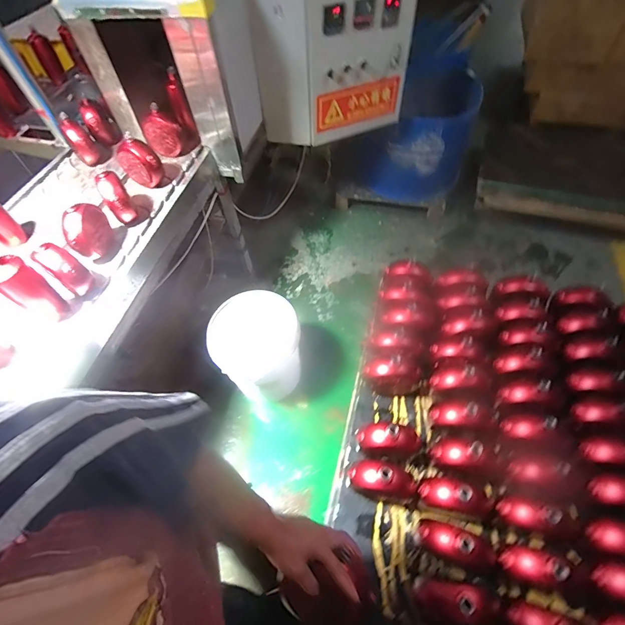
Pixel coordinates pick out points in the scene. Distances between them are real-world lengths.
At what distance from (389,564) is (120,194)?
43.28 inches

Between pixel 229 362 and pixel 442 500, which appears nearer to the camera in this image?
pixel 442 500

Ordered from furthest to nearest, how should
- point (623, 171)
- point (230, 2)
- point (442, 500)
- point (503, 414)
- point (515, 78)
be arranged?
point (515, 78) → point (623, 171) → point (230, 2) → point (503, 414) → point (442, 500)

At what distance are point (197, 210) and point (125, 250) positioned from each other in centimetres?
30.8

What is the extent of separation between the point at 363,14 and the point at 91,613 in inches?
57.38

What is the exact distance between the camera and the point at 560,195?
160.3 centimetres

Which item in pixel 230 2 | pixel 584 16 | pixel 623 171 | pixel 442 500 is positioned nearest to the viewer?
pixel 442 500

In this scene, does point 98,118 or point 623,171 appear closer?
point 98,118

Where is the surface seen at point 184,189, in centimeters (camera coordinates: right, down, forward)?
(-40.1, -38.7, 109.6)

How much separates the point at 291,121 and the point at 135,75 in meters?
0.53

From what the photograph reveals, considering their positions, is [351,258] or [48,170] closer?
[48,170]

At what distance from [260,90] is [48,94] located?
100.0 cm

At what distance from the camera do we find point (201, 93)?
1189mm

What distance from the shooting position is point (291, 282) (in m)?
1.76

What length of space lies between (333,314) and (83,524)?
151.2 centimetres

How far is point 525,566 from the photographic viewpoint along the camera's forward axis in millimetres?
629

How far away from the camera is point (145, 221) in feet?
3.33

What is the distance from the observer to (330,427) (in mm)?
1323

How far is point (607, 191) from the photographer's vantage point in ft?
6.65

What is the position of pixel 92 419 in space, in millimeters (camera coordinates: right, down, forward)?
(-121, 59, 193)

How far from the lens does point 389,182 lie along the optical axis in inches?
72.34

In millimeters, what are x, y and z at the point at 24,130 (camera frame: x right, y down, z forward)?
(-1111, -703, 1351)

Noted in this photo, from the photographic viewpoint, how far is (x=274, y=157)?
2.16 meters
